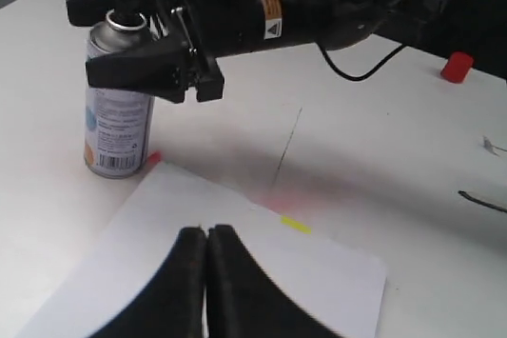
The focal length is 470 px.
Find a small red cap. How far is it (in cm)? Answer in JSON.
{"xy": [457, 65], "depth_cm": 72.1}
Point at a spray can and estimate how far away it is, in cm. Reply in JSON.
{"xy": [120, 129], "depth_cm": 39.7}
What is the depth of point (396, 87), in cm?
67.9
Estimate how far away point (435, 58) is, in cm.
77.3
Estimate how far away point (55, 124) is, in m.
0.485
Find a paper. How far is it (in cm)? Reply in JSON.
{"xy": [281, 271], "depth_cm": 40.0}
